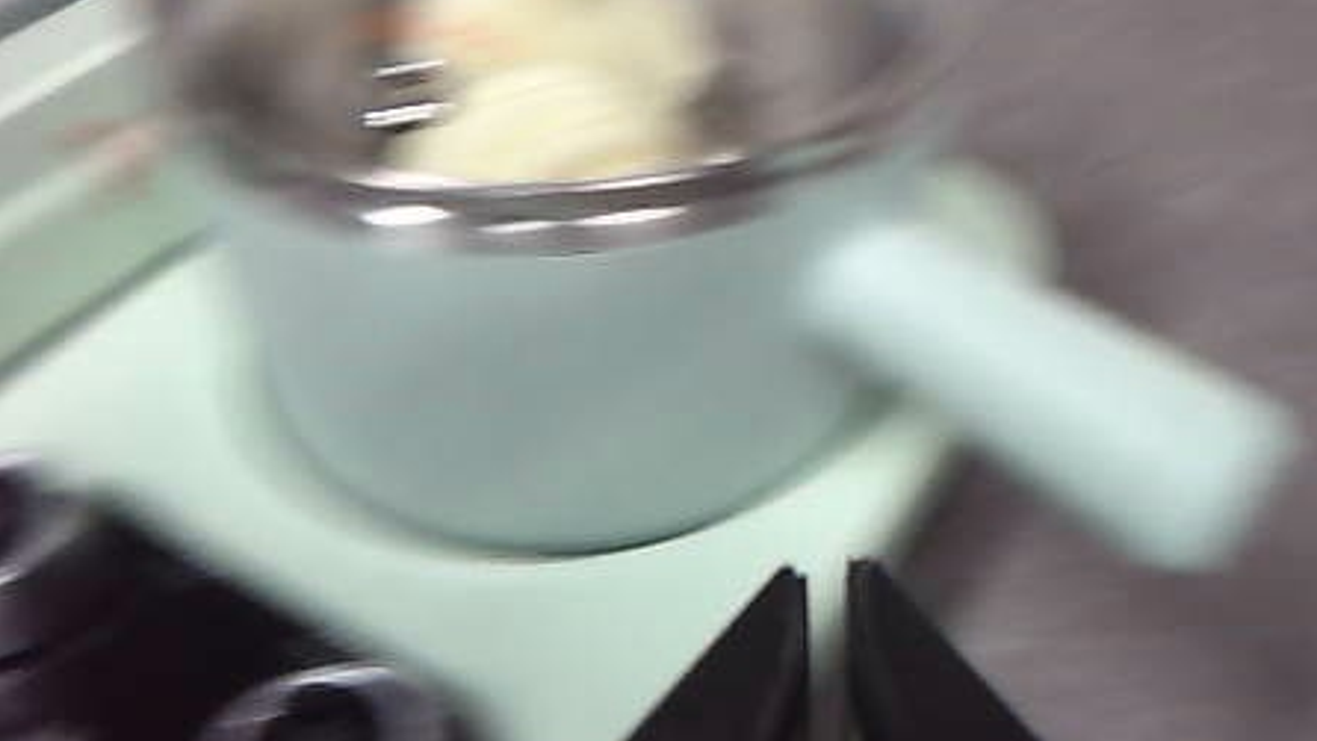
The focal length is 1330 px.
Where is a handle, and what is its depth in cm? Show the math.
Pixel: (1141, 435)
Edge pixels: (816, 272), (1256, 506)
Size in the image = sqrt((1256 - 816)^2 + (506 - 272)^2) = 498 px
Real size ≈ 8.3 cm
Depth = focal length * real size / size in the image = 1330 * 8.3 / 498 = 22.2 cm
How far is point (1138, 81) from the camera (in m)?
0.497
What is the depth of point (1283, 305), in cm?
41.0
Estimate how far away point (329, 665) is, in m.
0.243
